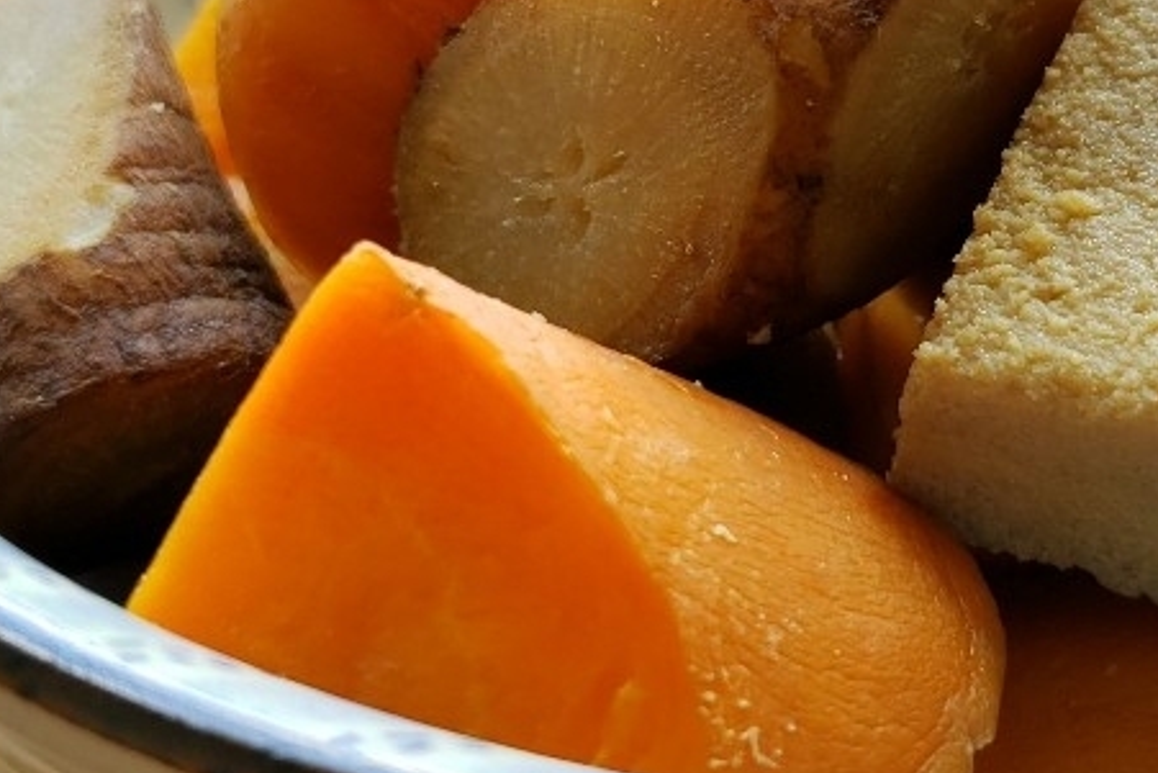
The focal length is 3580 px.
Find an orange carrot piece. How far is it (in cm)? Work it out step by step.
Position in the image: (573, 561)
Endpoints: (224, 442), (994, 697)
Apparent size = √((994 - 224)² + (697 - 442)²) = 811 px
True size ≈ 4.6 cm
Depth = focal length × true size / apparent size = 3580 × 4.6 / 811 = 20.3 cm
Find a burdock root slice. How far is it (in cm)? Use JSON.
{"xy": [779, 75], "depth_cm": 21.3}
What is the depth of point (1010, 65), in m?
0.230
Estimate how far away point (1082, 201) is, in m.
0.217
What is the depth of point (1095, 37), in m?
0.225
